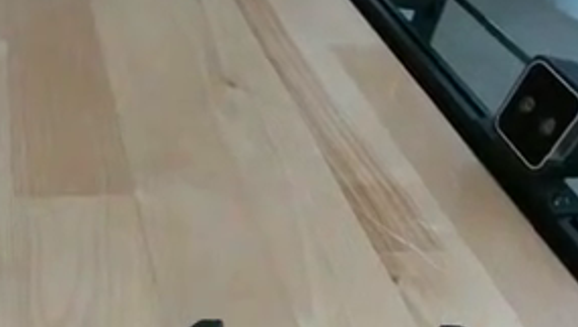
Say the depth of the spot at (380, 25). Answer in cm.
48.9 centimeters
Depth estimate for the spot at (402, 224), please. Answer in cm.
30.3 centimeters
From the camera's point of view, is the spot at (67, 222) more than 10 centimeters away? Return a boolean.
true
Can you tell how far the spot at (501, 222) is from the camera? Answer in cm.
32.6 centimeters
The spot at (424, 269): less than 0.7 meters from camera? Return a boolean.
true
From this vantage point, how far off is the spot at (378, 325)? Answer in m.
0.249 meters
